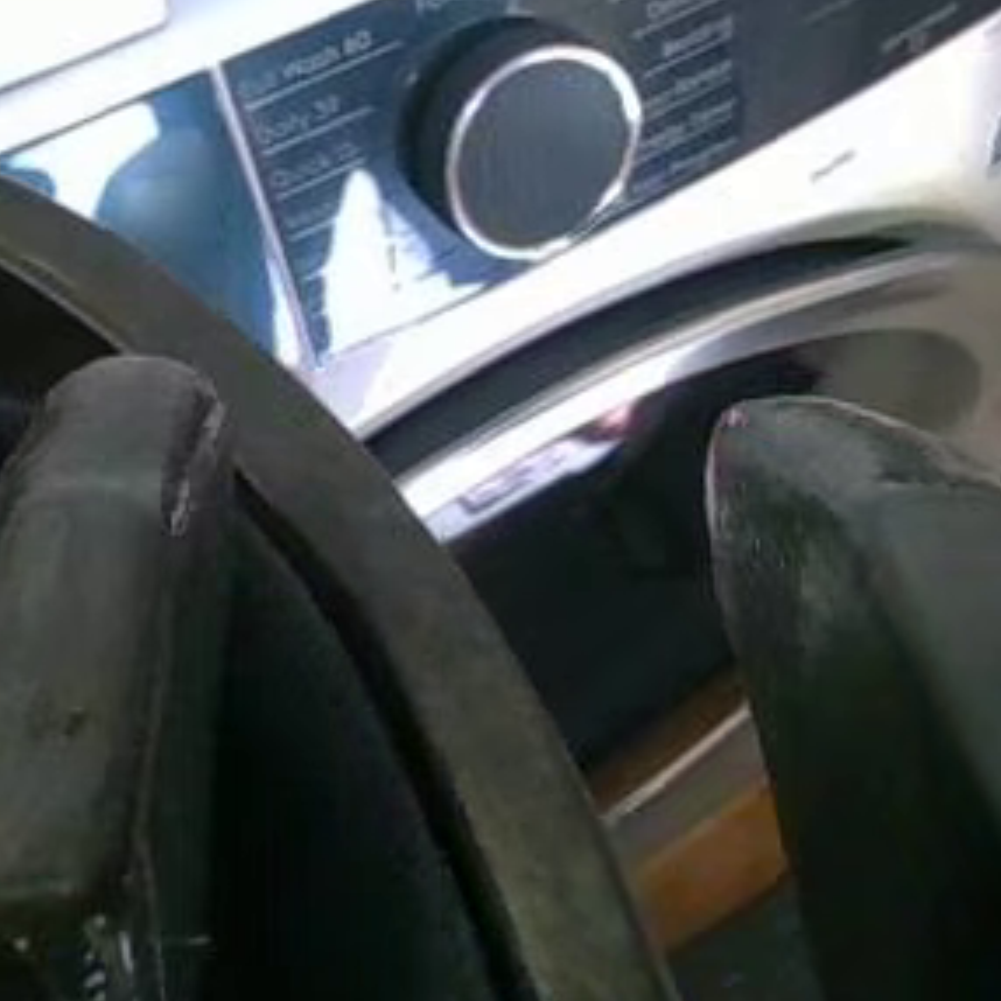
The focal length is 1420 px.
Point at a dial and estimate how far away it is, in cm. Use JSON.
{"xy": [526, 124], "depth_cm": 31.7}
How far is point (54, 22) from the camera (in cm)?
26.6
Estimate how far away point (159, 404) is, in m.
0.09
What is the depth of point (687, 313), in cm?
39.6
